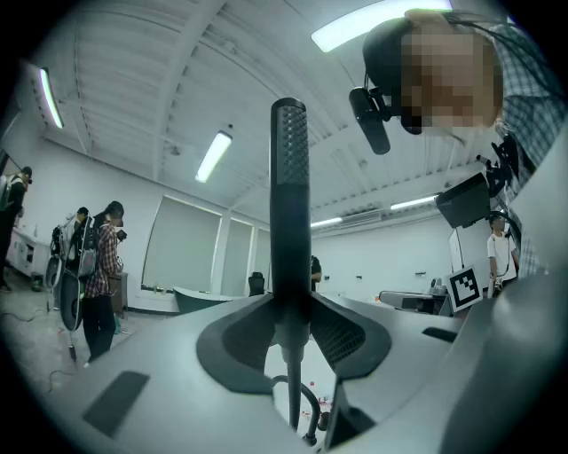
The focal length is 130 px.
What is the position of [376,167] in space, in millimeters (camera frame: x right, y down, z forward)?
(1590, -1056, 2028)

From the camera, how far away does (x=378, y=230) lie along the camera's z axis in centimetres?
361.4

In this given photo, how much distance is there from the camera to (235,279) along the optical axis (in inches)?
132.34

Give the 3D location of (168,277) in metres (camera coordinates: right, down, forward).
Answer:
(-2.583, 1.109, 2.226)

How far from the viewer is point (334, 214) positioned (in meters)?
3.787

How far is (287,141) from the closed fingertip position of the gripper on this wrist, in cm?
11.7

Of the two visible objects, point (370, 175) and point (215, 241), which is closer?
point (370, 175)

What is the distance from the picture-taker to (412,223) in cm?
298.2

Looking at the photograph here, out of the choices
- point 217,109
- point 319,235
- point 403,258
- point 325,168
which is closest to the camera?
point 217,109

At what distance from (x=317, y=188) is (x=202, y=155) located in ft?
7.538

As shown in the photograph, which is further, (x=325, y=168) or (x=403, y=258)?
(x=403, y=258)

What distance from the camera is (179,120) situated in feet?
4.040

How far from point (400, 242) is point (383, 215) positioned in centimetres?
97.2

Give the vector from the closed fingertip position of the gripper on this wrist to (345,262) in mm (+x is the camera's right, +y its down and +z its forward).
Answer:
(1878, 1153, 3976)

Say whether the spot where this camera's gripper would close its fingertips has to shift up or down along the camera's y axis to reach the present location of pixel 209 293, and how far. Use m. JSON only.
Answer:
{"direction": "down", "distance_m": 1.528}

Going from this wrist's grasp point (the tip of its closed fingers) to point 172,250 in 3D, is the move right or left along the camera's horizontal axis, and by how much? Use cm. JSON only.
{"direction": "left", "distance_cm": 255.8}

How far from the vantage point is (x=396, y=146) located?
1553mm

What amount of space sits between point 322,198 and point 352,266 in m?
2.426

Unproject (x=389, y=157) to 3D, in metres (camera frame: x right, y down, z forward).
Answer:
(1.691, -1.149, 1.778)

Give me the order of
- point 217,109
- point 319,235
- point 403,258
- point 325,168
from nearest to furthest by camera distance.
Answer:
point 217,109, point 325,168, point 403,258, point 319,235

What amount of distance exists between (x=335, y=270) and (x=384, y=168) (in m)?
3.370

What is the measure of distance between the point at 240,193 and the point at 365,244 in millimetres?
3842

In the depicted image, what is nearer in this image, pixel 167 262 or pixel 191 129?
pixel 191 129

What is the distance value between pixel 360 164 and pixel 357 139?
0.722 meters

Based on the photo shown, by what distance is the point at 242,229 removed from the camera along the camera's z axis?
3.845m

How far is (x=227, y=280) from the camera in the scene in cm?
318.9

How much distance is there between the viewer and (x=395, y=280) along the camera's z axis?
2.961 m
